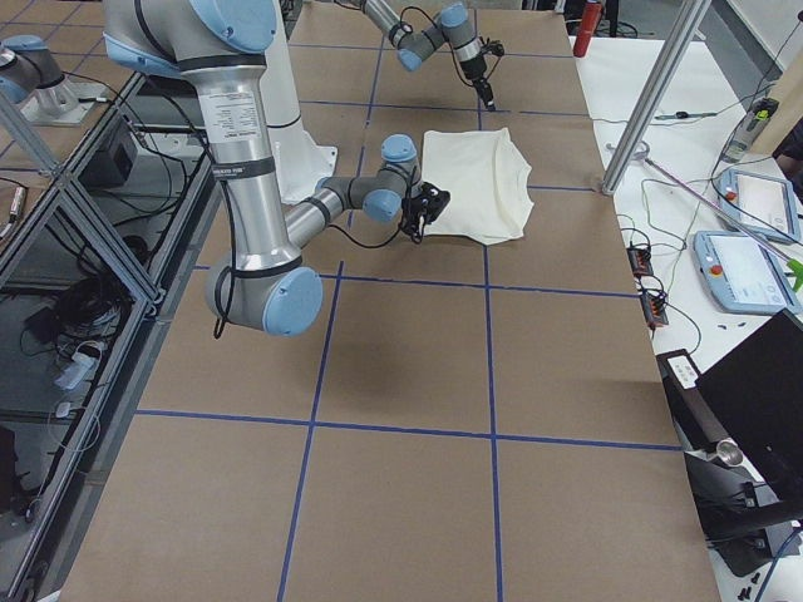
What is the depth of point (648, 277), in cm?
137.3
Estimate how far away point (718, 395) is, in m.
0.965
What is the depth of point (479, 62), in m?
1.429
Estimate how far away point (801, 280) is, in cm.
130.2
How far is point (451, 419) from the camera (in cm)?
103.2
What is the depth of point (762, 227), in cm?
145.8
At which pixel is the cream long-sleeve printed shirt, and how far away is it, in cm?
(486, 176), 147.4 cm
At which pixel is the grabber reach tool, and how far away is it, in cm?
(644, 149), 172.9 cm
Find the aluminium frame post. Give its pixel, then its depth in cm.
(688, 21), 101.3 cm
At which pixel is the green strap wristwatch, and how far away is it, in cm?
(678, 114), 187.0 cm
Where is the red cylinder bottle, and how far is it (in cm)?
(590, 20), 198.9 cm
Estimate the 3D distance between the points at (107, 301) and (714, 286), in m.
2.289
